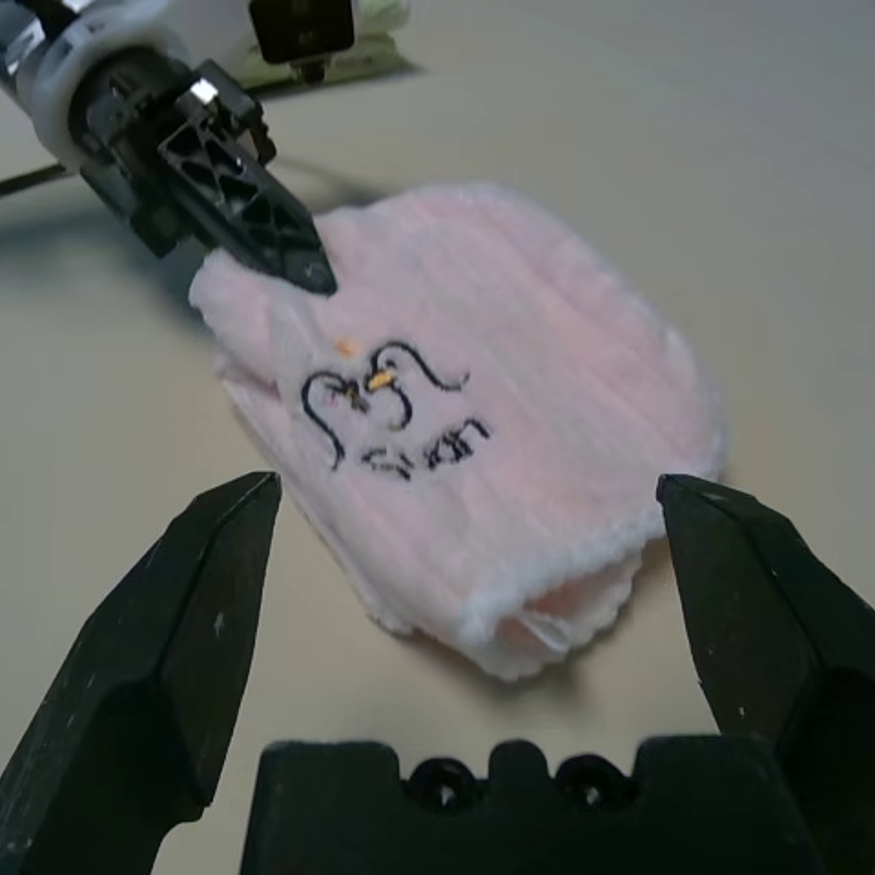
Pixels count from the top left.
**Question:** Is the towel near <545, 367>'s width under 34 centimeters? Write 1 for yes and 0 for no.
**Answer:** 1

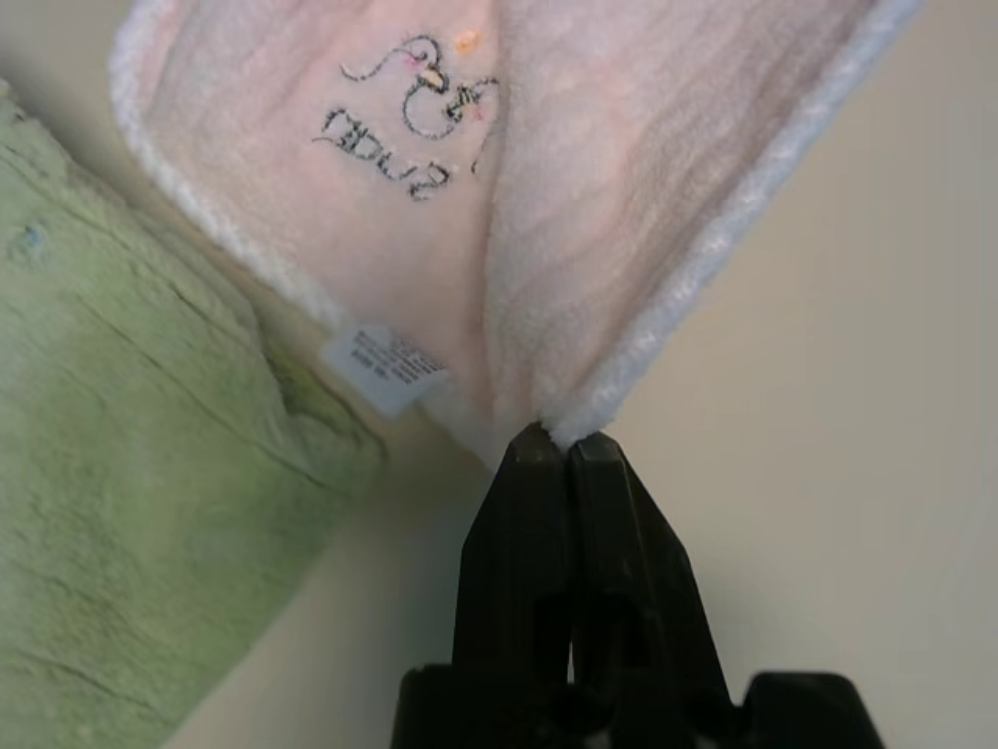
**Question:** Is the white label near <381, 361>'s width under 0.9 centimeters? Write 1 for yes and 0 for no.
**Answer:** 0

